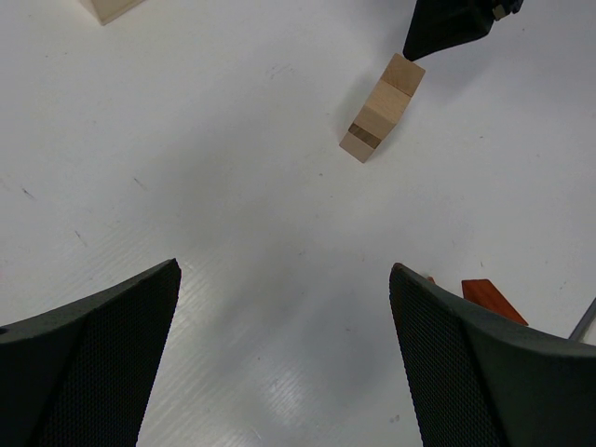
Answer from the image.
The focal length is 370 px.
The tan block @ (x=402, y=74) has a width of 2.8 centimetres.
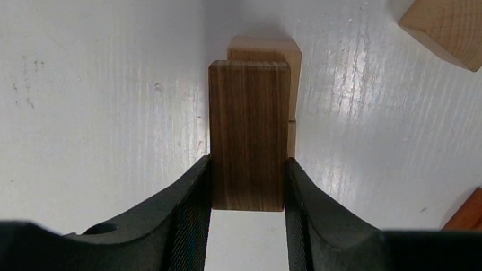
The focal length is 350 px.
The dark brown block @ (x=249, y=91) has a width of 2.8 centimetres.
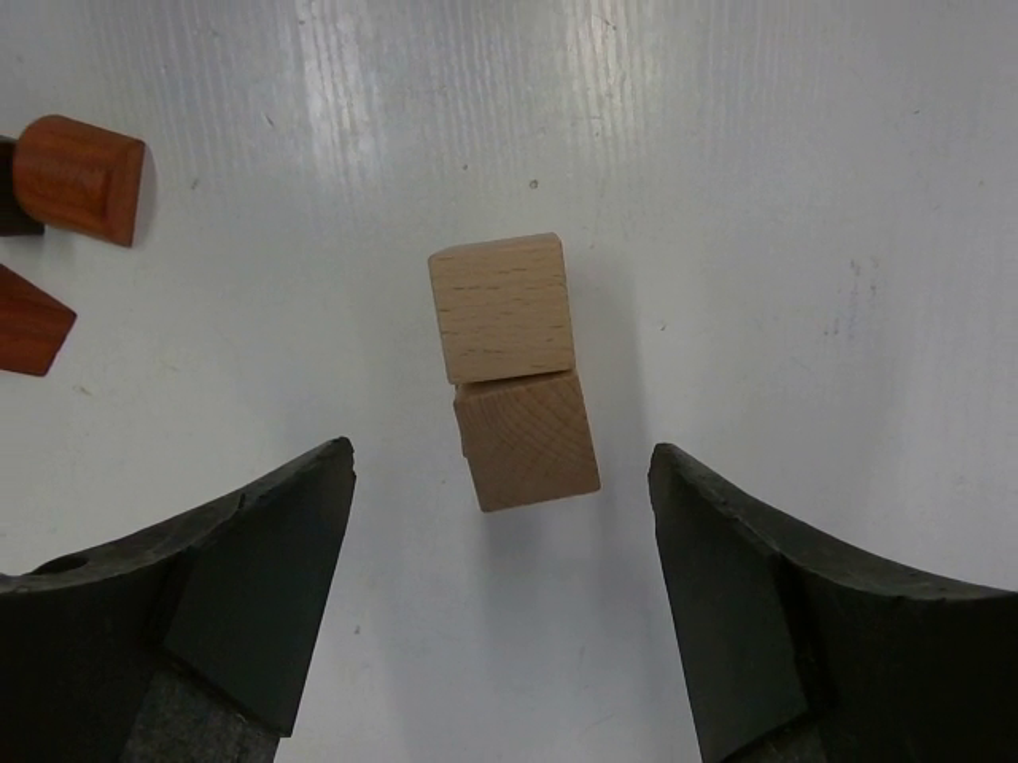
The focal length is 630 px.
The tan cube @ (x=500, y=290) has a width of 2.9 centimetres.
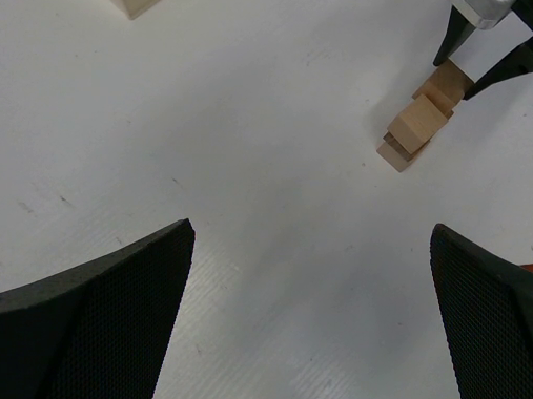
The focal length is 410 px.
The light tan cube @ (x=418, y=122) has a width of 3.9 centimetres.
